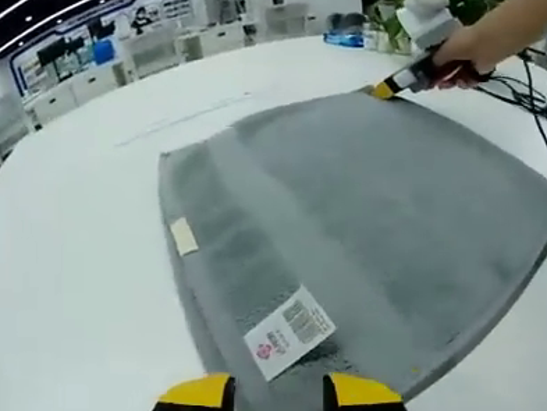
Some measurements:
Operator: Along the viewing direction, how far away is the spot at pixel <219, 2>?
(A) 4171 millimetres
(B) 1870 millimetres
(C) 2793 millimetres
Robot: C
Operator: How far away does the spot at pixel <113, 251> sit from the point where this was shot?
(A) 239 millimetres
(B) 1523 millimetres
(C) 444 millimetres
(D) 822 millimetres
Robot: A
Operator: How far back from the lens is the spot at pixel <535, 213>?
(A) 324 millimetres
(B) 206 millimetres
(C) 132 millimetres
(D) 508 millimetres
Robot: B
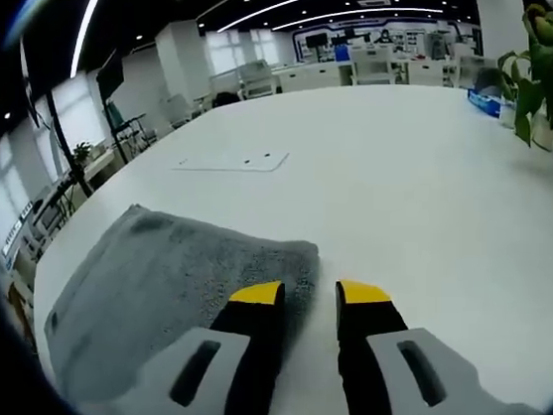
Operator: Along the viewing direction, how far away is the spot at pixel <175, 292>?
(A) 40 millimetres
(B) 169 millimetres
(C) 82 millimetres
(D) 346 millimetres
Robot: B
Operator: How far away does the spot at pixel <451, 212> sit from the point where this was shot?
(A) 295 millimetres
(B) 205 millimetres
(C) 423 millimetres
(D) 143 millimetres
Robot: D
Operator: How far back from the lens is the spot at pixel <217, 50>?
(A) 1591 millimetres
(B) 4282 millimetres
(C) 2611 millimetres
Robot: B
